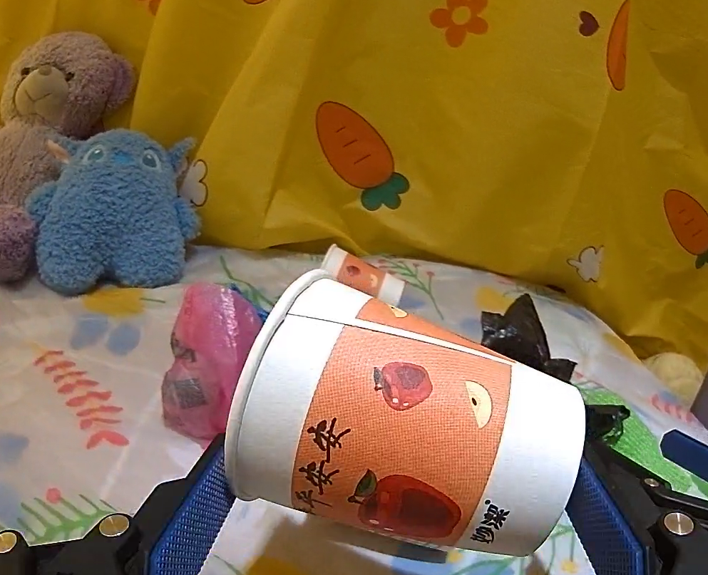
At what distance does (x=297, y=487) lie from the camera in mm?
93

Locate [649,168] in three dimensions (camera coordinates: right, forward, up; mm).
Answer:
(457, 551, 200)

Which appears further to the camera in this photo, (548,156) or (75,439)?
(548,156)

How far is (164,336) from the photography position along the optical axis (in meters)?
0.35

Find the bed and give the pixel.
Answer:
[9,368]

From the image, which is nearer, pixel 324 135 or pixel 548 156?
pixel 548 156

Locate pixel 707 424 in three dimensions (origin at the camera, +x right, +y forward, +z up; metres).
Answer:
(0.401, 0.355, -0.150)

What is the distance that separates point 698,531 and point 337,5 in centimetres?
51.7

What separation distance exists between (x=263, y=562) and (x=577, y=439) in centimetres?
16.7

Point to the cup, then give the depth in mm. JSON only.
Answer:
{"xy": [401, 432], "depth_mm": 89}

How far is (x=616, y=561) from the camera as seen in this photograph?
2.49 inches

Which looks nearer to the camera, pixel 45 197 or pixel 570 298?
pixel 45 197

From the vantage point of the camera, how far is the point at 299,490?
93 mm

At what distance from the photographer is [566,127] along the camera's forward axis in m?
0.45

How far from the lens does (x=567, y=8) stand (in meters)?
0.38

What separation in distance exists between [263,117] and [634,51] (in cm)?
54.3

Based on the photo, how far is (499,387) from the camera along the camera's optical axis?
9.6 centimetres

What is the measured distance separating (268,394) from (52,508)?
187 mm

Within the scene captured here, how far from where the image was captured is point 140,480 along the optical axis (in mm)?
209
